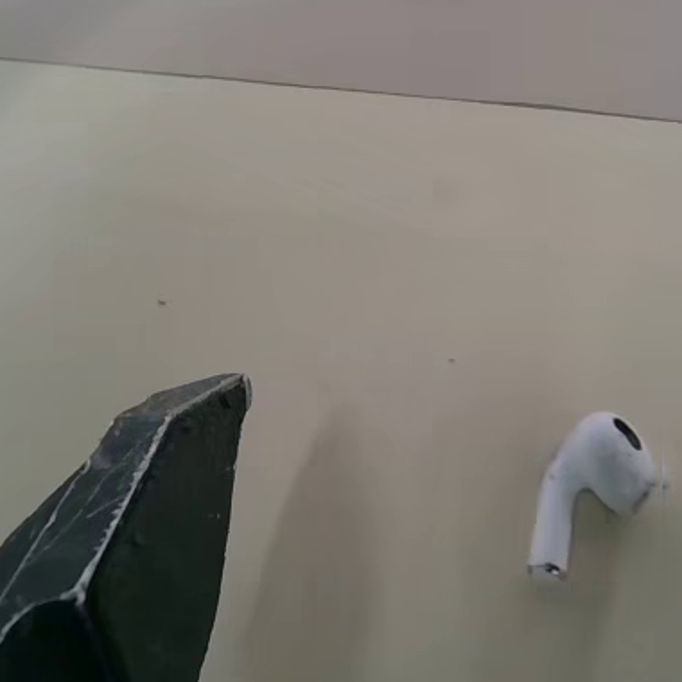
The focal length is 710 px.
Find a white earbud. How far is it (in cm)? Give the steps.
Location: (602, 458)
Endpoints: (531, 544), (638, 437)
Size in the image = sqrt((638 - 531)^2 + (544 - 437)^2) = 151 px
True size ≈ 2.4 cm
Distance from the camera = focal length * true size / size in the image = 710 * 2.4 / 151 = 11.3 cm
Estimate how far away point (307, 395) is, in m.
0.126
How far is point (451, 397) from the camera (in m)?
0.125
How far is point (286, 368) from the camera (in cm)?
13.0
